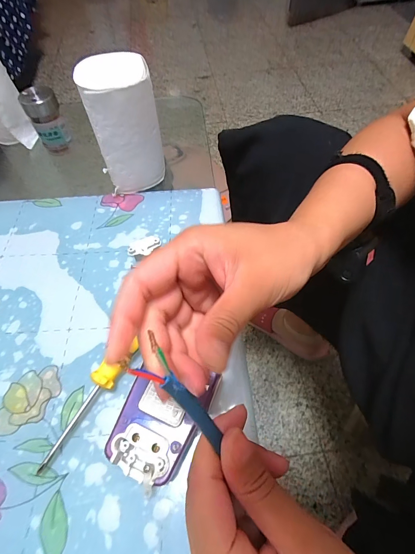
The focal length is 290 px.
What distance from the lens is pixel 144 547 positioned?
20.8 cm

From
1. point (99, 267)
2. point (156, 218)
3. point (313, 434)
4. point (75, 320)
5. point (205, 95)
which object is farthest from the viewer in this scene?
point (205, 95)

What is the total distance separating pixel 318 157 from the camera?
1.110ft

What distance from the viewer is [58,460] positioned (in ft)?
0.782

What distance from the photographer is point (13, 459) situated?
23.9cm

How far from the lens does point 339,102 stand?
53.33 inches

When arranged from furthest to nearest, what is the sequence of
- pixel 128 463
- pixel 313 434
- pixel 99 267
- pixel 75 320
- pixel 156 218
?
pixel 313 434 → pixel 156 218 → pixel 99 267 → pixel 75 320 → pixel 128 463

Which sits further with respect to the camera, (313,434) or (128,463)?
(313,434)

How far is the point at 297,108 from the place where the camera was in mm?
1325

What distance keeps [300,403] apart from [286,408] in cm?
3.4

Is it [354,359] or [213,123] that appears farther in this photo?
[213,123]

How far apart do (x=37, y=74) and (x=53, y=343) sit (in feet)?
6.482

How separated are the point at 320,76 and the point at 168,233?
1.678m

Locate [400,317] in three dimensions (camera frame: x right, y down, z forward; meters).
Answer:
(0.237, 0.050, 0.360)

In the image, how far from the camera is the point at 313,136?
0.357m

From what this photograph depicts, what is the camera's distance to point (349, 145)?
286mm

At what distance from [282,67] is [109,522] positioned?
6.743 feet

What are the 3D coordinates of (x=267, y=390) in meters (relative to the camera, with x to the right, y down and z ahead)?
(0.140, 0.266, 0.694)

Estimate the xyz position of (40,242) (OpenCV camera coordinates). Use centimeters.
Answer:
(-20.3, -4.2, 35.8)

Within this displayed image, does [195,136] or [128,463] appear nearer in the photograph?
[128,463]

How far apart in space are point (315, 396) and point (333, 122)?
1.095 meters

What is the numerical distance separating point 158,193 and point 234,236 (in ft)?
0.848

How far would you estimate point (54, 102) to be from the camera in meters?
0.404
